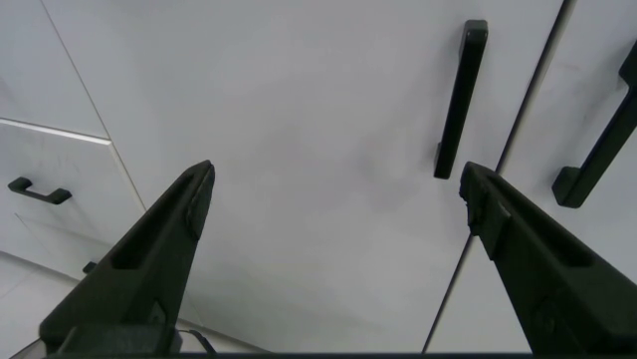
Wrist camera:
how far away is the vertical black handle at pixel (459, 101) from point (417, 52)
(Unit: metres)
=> 0.038 metres
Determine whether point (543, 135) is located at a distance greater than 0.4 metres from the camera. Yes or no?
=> No
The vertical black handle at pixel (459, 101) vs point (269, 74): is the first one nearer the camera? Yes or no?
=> Yes
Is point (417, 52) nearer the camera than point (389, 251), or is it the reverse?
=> Point (417, 52)
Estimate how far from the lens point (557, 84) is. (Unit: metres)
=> 0.174 metres
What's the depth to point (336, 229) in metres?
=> 0.298 metres
